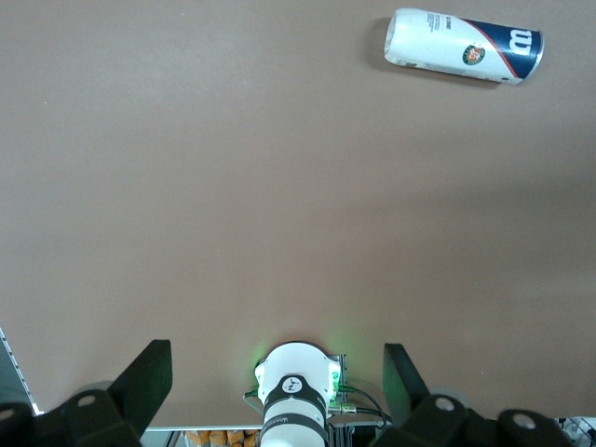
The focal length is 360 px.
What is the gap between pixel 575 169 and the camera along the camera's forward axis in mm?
634

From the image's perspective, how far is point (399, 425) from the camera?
101 millimetres

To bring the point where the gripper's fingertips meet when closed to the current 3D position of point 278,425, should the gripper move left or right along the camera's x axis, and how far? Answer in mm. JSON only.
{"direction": "left", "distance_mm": 28}

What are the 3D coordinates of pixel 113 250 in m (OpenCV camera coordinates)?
(-0.376, 0.045, 0.718)

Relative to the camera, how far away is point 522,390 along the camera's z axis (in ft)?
2.662

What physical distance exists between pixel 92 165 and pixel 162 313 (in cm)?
32.9

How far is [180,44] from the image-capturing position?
58.3cm

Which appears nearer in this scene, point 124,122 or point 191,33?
point 191,33

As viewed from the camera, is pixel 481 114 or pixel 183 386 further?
pixel 183 386

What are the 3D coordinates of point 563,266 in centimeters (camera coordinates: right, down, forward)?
(51.5, 7.7, 70.0)

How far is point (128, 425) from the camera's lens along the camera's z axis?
8.8cm

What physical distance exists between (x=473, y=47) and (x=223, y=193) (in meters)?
0.461

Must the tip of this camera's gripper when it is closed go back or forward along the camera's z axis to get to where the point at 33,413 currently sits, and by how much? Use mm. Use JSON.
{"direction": "back", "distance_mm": 60}

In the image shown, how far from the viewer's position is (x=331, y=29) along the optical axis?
56.8 cm

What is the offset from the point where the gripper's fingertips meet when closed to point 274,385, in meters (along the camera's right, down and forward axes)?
(-0.042, 0.250, 0.548)

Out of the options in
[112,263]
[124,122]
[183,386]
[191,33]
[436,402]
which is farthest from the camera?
[183,386]

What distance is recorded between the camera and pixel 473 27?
0.503m

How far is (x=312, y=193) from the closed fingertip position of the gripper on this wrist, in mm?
516

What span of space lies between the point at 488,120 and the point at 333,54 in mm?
285

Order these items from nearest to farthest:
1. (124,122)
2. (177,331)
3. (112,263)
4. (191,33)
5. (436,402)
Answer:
(436,402)
(191,33)
(124,122)
(112,263)
(177,331)

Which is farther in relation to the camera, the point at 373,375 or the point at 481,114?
the point at 373,375

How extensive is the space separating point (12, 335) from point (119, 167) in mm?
494

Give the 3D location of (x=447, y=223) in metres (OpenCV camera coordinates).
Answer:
(0.275, -0.007, 0.676)

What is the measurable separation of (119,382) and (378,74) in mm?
591

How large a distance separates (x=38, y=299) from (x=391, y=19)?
0.877 meters

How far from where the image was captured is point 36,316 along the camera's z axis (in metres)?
0.781

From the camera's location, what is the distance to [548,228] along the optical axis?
26.53 inches
